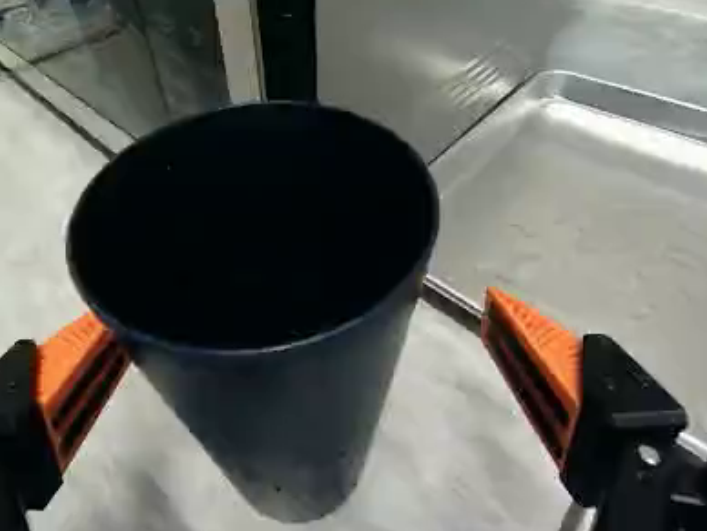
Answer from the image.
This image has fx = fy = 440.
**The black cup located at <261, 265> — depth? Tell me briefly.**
Estimated at 6.9 inches.

